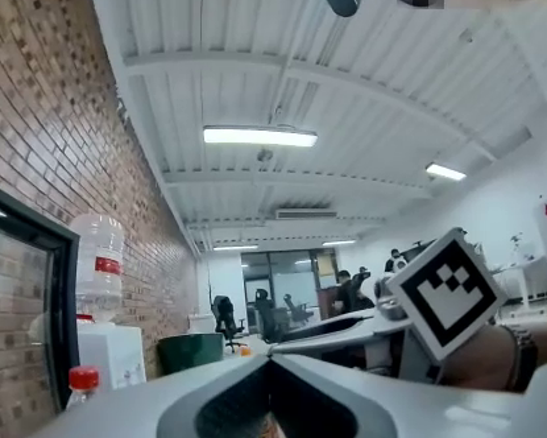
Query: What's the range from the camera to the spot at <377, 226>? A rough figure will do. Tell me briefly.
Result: 17ft, roughly.
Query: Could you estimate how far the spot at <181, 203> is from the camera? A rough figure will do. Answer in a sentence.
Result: The depth is 11ft.
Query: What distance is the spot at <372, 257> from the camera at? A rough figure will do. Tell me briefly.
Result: About 16ft.
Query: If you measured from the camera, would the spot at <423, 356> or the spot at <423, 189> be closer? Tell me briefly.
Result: The spot at <423, 356>.
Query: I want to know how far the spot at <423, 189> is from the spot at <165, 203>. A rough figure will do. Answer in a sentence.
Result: My estimate is 17ft.
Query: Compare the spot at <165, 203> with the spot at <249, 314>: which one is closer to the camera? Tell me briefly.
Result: Closer: the spot at <165, 203>
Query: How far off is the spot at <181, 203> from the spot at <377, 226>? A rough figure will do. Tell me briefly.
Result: approx 15ft
